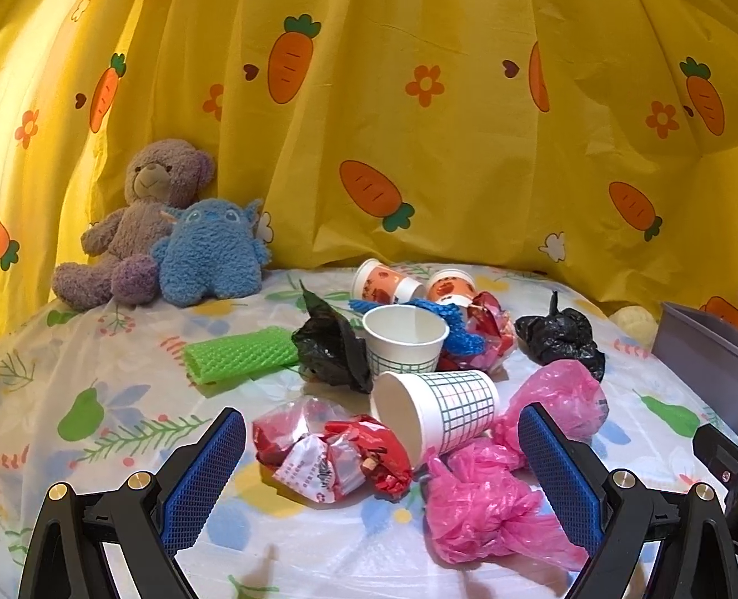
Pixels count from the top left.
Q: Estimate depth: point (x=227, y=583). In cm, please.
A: 12.0 centimetres from the camera.
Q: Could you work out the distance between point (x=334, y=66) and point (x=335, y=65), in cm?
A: Around 0.4 centimetres.
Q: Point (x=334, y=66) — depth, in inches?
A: Depth: 16.9 inches.
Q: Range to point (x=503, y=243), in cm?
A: Point (x=503, y=243) sits about 57.0 centimetres away.
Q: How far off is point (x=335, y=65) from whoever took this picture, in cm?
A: Roughly 43.2 centimetres from the viewpoint.
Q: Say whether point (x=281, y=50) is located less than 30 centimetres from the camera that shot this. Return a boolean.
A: False
